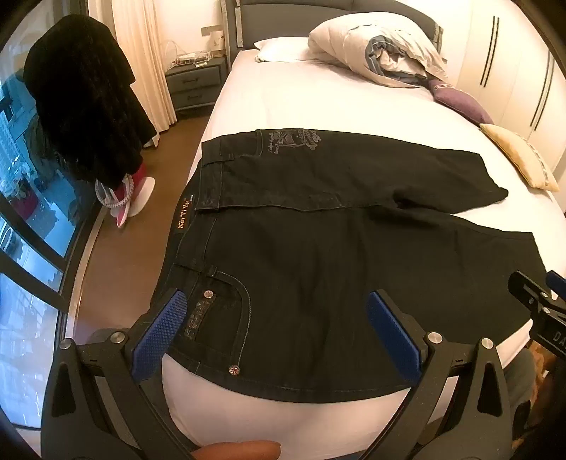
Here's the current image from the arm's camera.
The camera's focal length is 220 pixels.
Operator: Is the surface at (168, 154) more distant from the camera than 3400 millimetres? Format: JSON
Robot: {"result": false}
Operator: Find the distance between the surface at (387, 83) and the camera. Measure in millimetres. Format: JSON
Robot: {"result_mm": 798}
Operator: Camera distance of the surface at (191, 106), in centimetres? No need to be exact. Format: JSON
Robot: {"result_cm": 183}
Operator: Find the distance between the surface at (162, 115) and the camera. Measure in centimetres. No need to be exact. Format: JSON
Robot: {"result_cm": 168}
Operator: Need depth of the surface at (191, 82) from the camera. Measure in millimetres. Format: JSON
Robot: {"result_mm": 1626}
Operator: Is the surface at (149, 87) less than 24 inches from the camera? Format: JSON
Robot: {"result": false}
